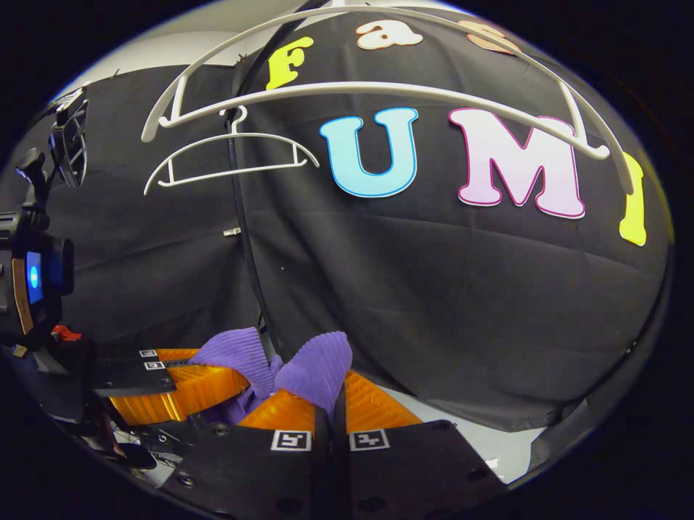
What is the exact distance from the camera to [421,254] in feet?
1.91

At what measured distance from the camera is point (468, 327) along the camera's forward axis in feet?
1.89

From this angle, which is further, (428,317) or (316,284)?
(316,284)

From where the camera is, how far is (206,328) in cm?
84.4

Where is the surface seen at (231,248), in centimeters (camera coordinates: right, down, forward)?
(-43.5, -5.1, 79.9)

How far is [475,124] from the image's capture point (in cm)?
36.9

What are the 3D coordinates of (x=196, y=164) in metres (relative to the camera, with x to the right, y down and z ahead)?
(-0.588, -0.443, 0.703)

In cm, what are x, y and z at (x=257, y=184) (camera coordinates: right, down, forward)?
(-31.1, -30.8, 73.7)

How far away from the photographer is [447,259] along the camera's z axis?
21.55 inches

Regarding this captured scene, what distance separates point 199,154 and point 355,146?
0.64 metres

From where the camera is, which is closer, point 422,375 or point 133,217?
point 133,217

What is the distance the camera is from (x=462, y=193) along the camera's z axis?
0.46m

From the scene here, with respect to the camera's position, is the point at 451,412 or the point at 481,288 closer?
the point at 481,288

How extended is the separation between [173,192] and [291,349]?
925 millimetres

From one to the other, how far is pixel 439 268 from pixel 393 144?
377 mm

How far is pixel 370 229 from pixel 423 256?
168mm

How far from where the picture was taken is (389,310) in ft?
2.32

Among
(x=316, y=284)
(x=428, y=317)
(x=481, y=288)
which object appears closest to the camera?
(x=481, y=288)

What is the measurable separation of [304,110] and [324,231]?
47.3 cm

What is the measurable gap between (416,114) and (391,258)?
17.62 inches

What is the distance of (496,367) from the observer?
1.830 feet

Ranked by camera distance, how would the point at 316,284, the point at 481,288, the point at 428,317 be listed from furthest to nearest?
1. the point at 316,284
2. the point at 428,317
3. the point at 481,288

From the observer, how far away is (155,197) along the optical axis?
0.58 m
